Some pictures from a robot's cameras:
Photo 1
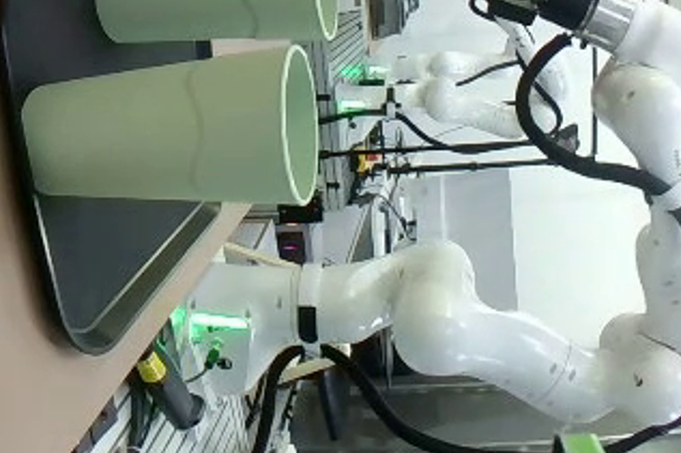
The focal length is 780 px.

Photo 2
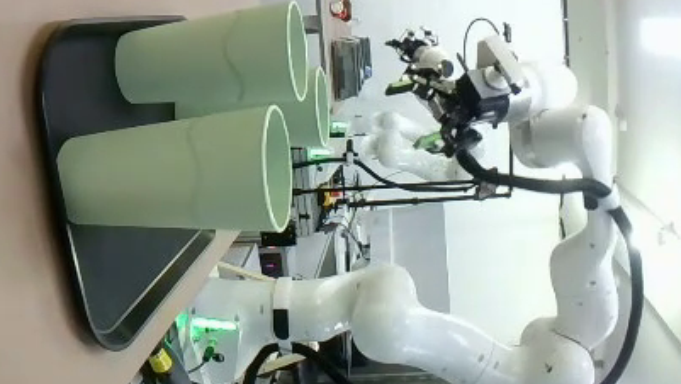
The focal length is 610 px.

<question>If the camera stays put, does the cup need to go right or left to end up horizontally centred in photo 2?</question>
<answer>right</answer>
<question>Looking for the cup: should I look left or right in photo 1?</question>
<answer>left</answer>
